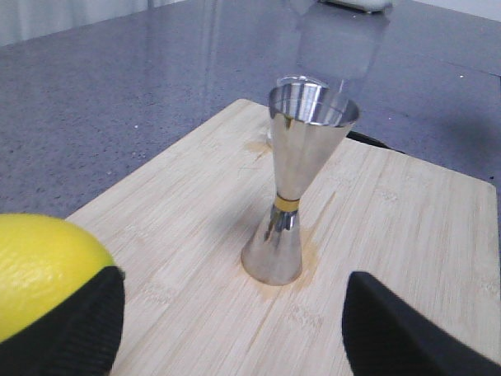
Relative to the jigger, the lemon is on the left in the image.
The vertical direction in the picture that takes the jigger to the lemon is down.
